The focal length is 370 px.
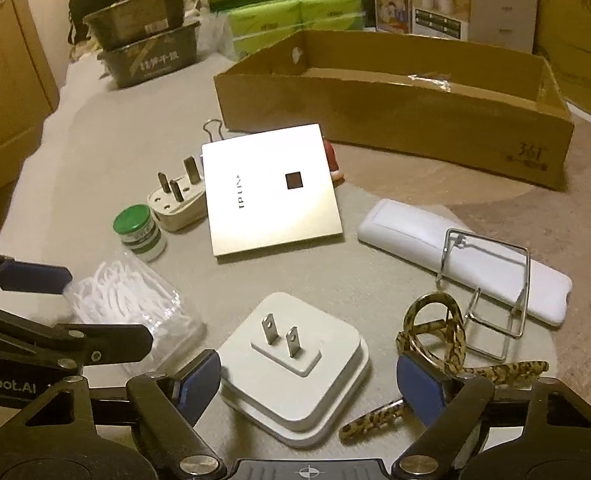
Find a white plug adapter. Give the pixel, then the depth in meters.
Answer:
(296, 366), 0.155 meters

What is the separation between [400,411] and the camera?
0.154 m

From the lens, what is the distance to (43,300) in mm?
249

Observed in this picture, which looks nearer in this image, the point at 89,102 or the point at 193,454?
the point at 193,454

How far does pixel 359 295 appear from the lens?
0.713ft

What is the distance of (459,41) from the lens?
39.1cm

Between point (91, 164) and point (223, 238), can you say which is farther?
point (91, 164)

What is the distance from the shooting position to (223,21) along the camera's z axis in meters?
0.574

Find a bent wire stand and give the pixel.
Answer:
[527,284]

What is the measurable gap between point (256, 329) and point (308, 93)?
0.227 meters

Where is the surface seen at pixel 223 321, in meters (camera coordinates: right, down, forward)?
(-0.043, 0.048, 0.216)

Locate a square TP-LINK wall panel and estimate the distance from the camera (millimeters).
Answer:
(266, 191), 255 millimeters

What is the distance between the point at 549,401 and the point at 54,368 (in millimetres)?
141

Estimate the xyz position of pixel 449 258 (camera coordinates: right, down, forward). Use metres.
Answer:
(0.091, 0.010, 0.209)

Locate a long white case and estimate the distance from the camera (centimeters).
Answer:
[460,256], 20.7 centimeters

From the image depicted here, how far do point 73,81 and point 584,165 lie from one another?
3.571 ft

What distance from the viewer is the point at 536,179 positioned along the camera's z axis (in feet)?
0.877

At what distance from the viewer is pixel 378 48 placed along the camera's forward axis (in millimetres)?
450

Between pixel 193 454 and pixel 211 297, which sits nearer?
pixel 193 454

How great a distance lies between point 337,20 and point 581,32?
432 millimetres

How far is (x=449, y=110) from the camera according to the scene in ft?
0.880

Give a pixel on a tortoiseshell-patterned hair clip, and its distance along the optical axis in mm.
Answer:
(435,326), 176 mm
